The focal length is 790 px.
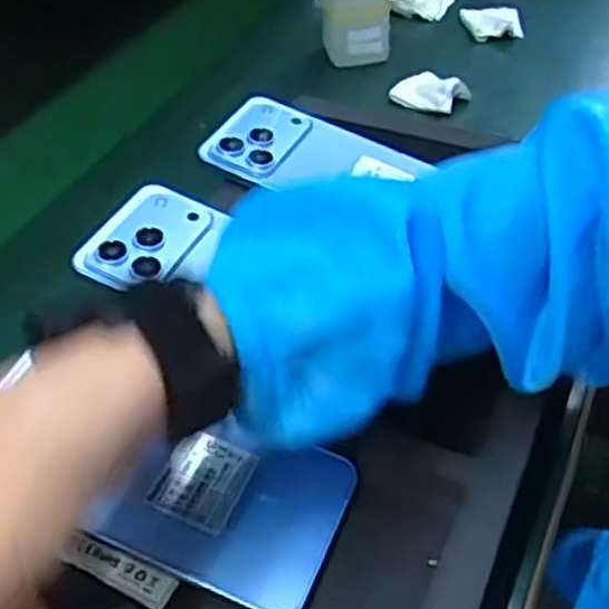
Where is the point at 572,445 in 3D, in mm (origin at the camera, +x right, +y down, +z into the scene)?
(128, 67, 373)

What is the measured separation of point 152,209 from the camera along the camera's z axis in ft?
1.43

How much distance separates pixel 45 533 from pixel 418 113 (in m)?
0.48

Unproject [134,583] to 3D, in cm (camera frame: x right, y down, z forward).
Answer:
(-6.9, 11.4, 33.1)

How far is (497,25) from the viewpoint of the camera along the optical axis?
69.3 cm

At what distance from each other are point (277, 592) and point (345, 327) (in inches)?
4.69

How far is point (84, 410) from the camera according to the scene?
23.5cm

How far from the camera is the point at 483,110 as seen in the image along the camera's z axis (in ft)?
2.08

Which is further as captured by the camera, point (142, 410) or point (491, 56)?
point (491, 56)

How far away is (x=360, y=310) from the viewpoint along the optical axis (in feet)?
0.86

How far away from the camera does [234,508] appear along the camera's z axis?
335mm

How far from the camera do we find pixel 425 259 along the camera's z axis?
0.26 meters

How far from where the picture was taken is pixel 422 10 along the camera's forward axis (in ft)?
2.40

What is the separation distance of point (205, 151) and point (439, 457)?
24.0 centimetres

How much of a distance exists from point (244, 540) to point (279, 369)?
3.84 inches

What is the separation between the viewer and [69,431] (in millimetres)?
233

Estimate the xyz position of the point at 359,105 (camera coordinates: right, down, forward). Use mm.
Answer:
(47, -168, 661)

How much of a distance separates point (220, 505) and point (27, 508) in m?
0.12

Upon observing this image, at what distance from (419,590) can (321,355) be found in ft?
0.40
